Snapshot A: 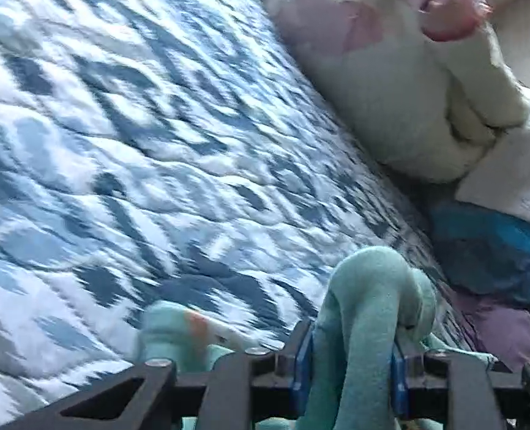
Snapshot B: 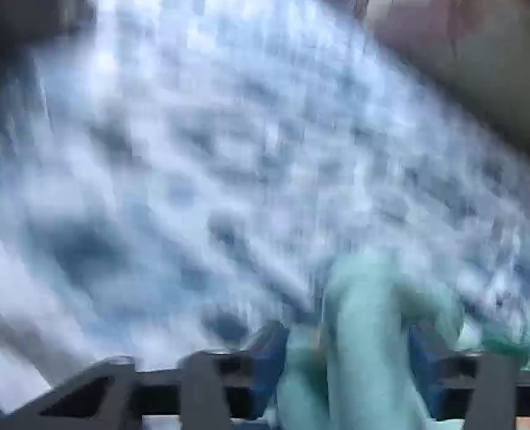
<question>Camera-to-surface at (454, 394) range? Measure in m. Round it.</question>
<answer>Approx. 0.09 m.</answer>
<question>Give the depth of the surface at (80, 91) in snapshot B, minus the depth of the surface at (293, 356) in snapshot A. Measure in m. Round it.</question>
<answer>0.17 m.</answer>
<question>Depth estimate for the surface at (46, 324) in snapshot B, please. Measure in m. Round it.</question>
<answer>Approx. 0.15 m.</answer>
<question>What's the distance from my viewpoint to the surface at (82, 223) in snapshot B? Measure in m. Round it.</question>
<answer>Approx. 0.20 m.</answer>
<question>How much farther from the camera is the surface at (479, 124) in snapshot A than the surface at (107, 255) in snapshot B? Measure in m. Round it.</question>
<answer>0.70 m.</answer>
